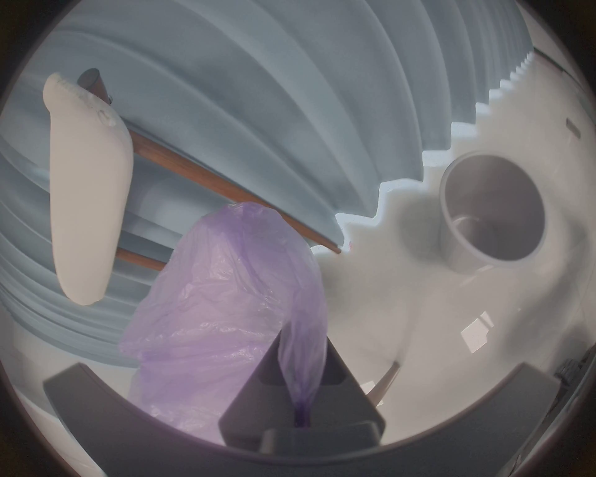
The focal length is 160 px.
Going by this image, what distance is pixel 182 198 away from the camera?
310mm

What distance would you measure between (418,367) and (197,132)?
0.701 meters

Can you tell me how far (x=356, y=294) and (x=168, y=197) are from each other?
1.918ft

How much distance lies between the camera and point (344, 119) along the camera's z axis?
28.5cm

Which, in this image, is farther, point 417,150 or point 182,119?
point 417,150

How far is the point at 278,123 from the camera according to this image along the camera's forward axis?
23.6 cm

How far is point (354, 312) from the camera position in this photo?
469mm

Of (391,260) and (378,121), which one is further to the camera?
(391,260)

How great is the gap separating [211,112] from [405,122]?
377 mm

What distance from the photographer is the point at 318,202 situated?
0.412 metres

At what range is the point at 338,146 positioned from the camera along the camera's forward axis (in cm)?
28.4

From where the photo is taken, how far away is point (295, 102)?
194 millimetres

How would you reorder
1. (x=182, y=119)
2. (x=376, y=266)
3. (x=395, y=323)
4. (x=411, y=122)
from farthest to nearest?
(x=376, y=266)
(x=395, y=323)
(x=411, y=122)
(x=182, y=119)

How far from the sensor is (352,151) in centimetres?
32.2

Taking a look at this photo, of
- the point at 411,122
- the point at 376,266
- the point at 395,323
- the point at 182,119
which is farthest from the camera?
the point at 376,266

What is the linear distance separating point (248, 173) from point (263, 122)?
0.312 feet

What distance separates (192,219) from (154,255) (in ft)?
0.515

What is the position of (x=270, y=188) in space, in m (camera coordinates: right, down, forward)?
(-0.052, -0.093, 0.290)

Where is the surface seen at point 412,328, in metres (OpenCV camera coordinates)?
(0.313, 0.246, 0.347)

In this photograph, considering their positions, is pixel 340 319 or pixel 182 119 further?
pixel 340 319

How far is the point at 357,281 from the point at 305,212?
0.304 metres

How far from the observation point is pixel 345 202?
1.336 feet

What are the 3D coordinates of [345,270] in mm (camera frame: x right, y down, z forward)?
(164, 110, 545)
